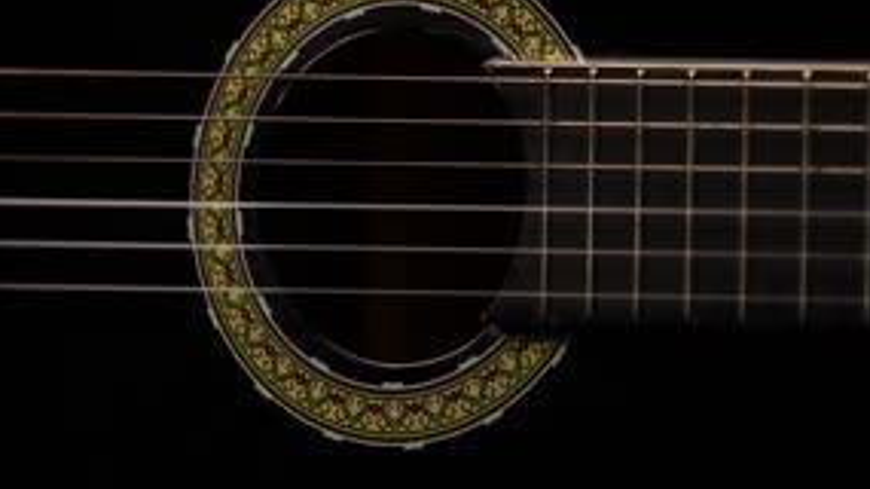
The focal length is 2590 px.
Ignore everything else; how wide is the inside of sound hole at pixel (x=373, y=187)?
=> 4 in
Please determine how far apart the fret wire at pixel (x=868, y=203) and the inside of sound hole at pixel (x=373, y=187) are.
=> 5 in
